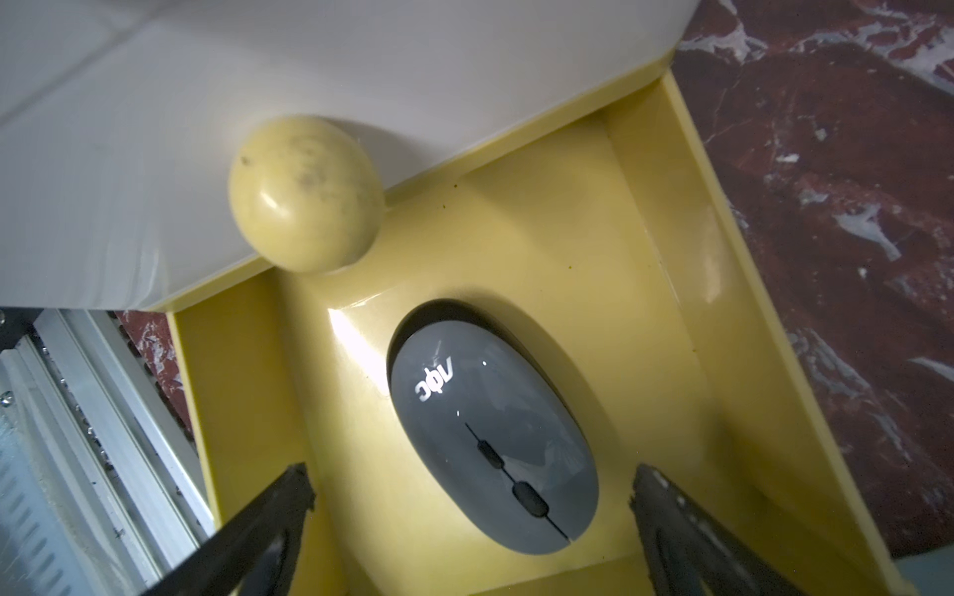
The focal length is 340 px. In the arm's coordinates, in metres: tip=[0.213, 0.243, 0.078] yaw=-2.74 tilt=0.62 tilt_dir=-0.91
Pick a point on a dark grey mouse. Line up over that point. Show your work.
Dark grey mouse: pixel (492, 444)
Spot straight below the gripper: (486, 448)
Error right in the picture ≈ 0.003 m
Error up in the picture ≈ 0.001 m
Picture right, in the arm's axes = (cos(yaw), sin(yaw)) = (cos(-2.74), sin(-2.74)) = (-0.920, -0.391)
Picture up, in the arm's axes = (-sin(yaw), cos(yaw)) = (0.391, -0.920)
Move = error right × picture right + error up × picture up = 0.003 × (-0.920, -0.391) + 0.001 × (0.391, -0.920) = (-0.002, -0.002) m
Goal = tip + move = (0.213, 0.243) + (-0.002, -0.002) = (0.211, 0.241) m
Distance to move = √((-0.002)² + (-0.002)²) = 0.003 m
Lined up to begin with (within 0.02 m)? 0.003 < 0.02, so yes
